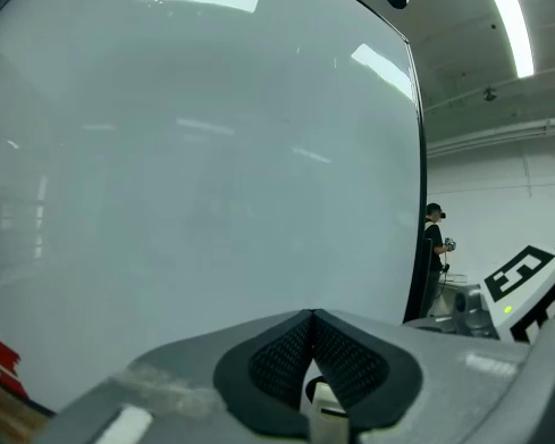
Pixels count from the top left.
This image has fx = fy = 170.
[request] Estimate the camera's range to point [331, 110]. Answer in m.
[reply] 0.164 m.
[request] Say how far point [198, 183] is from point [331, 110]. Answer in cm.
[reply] 15.7 cm.
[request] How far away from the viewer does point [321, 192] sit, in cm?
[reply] 16.1 cm.
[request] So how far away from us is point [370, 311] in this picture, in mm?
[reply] 183 mm.
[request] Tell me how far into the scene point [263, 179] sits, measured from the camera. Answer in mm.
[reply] 145 mm.
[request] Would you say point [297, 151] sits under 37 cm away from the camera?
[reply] Yes.
